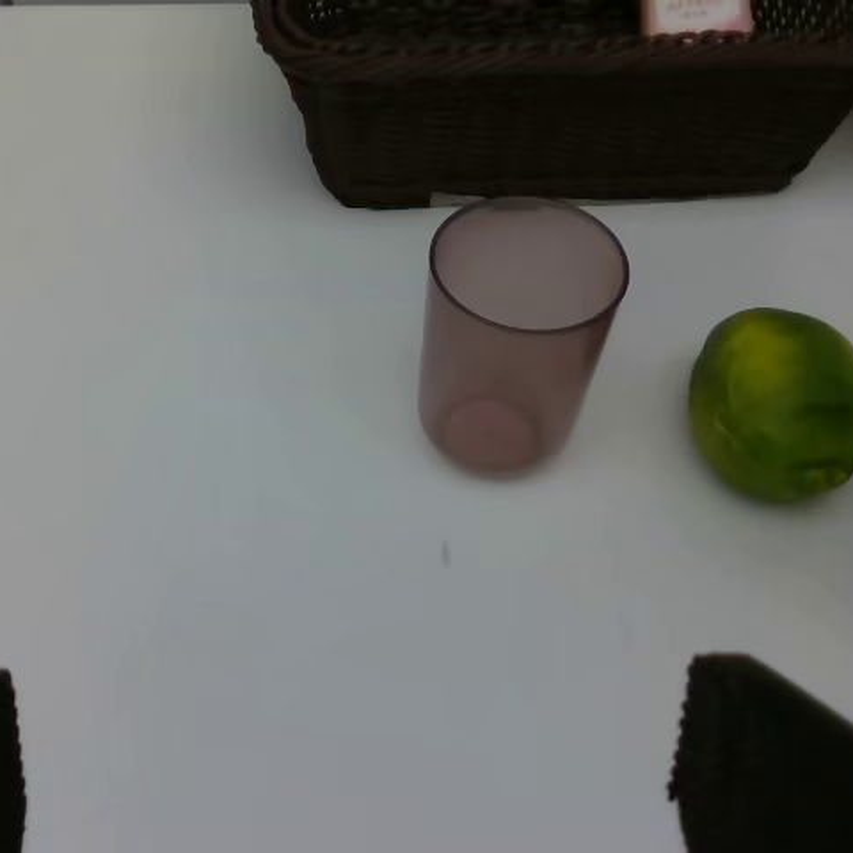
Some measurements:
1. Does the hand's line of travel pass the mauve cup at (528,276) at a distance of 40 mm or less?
No
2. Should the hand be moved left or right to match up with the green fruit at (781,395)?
Right
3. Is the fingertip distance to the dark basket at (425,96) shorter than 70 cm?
Yes
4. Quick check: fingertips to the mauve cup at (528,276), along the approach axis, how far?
0.282 m
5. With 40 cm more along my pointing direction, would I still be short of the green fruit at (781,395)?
No
